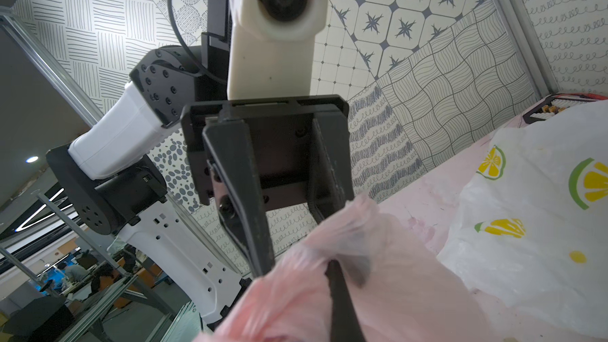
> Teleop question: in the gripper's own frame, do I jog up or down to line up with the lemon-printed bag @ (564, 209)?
The gripper should go down.
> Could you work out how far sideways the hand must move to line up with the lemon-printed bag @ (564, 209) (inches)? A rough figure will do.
Should be 13 inches to the right.
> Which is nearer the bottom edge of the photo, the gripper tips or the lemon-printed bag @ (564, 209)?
The gripper tips are nearer the bottom of the photo than the lemon-printed bag @ (564, 209).
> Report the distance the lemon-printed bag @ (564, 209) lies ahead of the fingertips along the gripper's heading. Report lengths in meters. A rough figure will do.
I'd say 0.18 meters.
